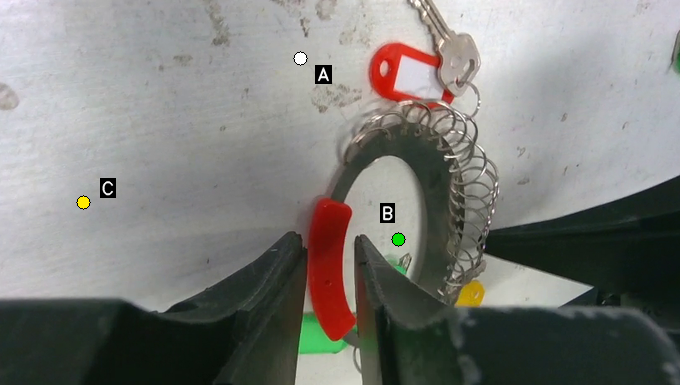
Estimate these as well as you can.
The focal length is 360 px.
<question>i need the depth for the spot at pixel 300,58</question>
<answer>About 130 mm.</answer>
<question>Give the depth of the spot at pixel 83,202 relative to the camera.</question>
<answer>About 116 mm.</answer>
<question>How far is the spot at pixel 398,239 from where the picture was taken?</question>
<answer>About 193 mm.</answer>
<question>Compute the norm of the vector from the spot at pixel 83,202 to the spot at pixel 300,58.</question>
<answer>About 87 mm.</answer>
